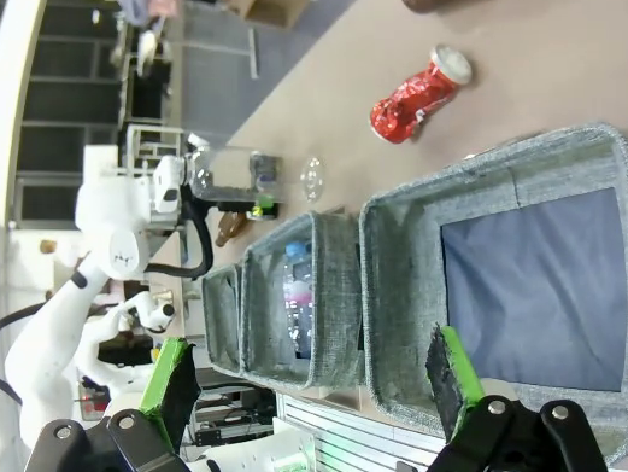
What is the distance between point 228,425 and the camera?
2300 mm

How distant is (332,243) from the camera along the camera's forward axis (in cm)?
51.8

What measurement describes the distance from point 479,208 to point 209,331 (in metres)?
0.796

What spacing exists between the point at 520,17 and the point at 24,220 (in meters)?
5.970

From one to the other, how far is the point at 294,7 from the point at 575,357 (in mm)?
2807

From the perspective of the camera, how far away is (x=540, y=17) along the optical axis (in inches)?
13.08

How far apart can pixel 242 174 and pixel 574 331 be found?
0.615 meters

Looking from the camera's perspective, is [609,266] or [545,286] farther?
[545,286]

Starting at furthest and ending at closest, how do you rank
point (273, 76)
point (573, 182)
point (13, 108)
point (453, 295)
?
point (13, 108)
point (273, 76)
point (453, 295)
point (573, 182)

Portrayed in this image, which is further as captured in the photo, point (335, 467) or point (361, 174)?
point (335, 467)

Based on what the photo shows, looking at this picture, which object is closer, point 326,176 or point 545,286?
point 545,286

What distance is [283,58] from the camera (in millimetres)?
2836

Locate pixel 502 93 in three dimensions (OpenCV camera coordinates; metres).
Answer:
(0.182, -0.137, 0.383)

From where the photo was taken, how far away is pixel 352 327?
49.9 centimetres

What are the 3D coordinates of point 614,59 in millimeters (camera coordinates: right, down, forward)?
(242, -142, 274)

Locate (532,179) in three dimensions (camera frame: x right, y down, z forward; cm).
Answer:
(18.9, -4.9, 34.7)

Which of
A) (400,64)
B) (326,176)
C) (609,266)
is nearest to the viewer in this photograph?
(609,266)

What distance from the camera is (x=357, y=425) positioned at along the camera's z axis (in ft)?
2.728

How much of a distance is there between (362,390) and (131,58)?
6029 mm

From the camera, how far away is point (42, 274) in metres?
4.951

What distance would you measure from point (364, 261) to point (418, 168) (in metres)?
0.134

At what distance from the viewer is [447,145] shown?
0.451 metres

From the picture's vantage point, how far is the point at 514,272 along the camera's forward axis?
1.217ft
